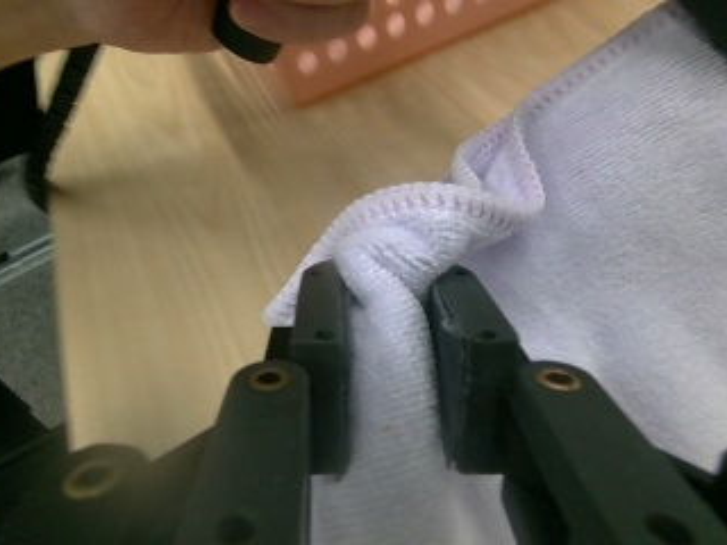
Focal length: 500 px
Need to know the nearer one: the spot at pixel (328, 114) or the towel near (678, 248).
the towel near (678, 248)

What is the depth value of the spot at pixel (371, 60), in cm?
23.6 centimeters

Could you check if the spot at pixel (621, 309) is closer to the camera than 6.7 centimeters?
no

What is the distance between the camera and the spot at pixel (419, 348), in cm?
8.7 centimeters

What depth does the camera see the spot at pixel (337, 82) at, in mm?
237 millimeters

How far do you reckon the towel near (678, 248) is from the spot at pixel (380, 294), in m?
0.083 meters

